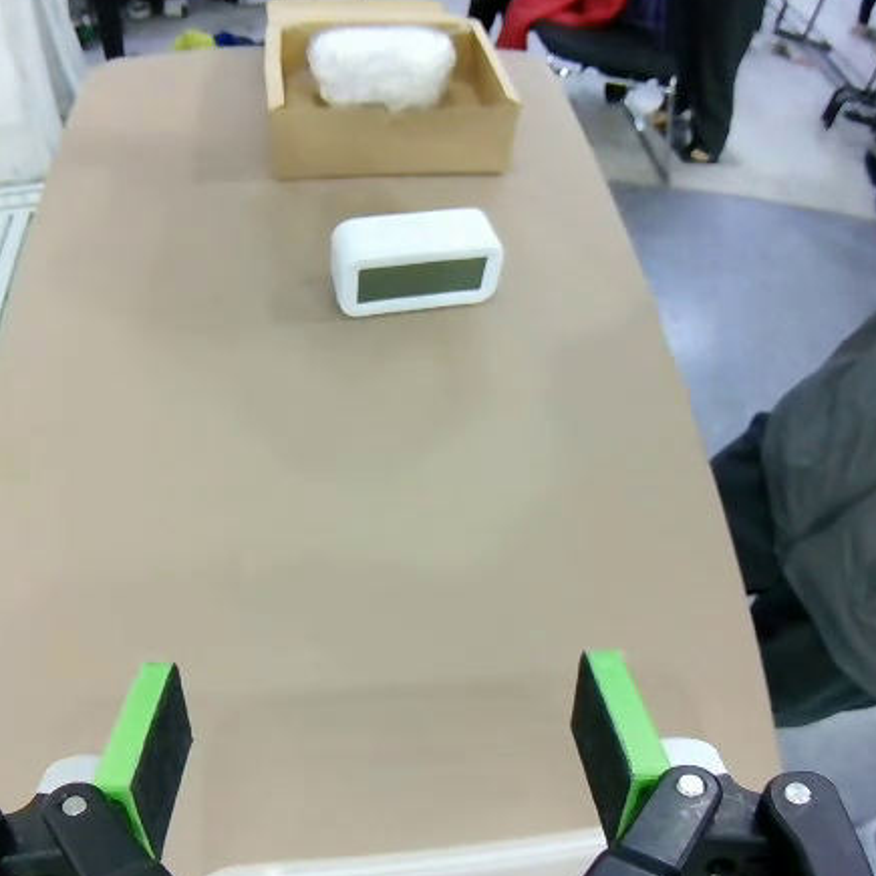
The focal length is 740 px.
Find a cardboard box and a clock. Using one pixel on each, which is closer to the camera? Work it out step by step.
Cardboard box: at (464, 135), depth ≈ 66.8 cm
Clock: at (419, 260), depth ≈ 56.6 cm
Compare the depths: 56.6 < 66.8
Answer: clock
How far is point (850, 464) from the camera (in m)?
0.590
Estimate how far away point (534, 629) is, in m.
0.492
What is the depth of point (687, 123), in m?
2.122
